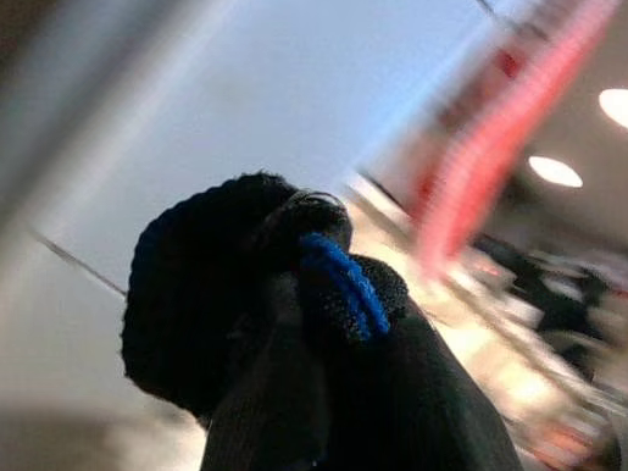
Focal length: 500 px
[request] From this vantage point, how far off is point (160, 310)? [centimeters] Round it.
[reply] About 9 cm.
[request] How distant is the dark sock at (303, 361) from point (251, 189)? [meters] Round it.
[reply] About 0.05 m.
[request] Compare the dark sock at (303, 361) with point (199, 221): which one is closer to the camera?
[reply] The dark sock at (303, 361).
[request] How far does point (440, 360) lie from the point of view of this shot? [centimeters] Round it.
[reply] About 6 cm.
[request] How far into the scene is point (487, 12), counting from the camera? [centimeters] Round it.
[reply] About 31 cm.
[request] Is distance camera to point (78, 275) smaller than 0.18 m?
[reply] No.
